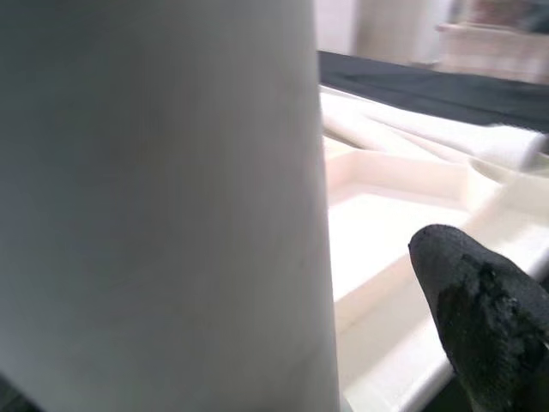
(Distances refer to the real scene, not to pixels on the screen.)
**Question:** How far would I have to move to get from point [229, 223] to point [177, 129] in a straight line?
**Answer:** ~1.8 cm.

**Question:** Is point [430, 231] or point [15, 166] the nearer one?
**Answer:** Point [15, 166].

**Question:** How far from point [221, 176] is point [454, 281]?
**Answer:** ~5.2 cm.

